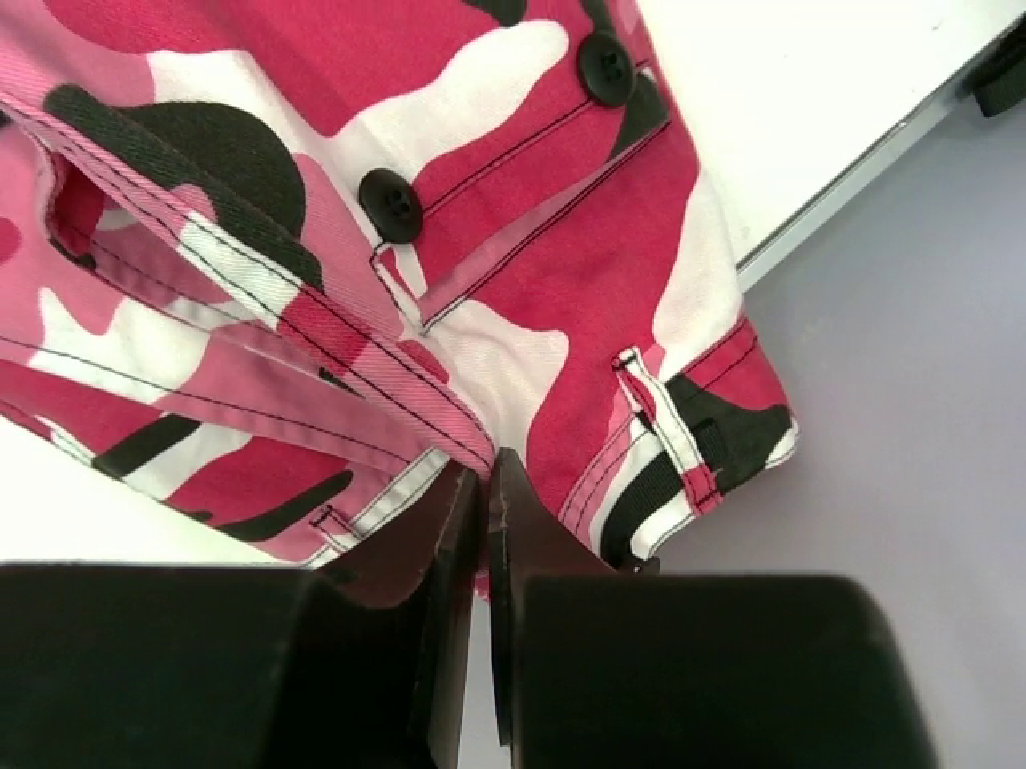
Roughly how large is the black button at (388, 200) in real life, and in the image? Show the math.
True size ≈ 2.1 cm
Edges: (370, 171), (412, 237)
Size in pixels = √((412 − 370)² + (237 − 171)²) = 78 px
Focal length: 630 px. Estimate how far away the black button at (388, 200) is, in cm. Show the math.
Depth = focal length × true size / size in pixels = 630 × 2.1 / 78 = 17.0 cm
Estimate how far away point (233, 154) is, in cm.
14.2
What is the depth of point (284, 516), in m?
0.22
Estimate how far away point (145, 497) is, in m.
0.23
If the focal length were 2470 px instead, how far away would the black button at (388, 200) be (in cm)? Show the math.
Depth = focal length × true size / size in pixels = 2470 × 2.1 / 78 = 66.5 cm
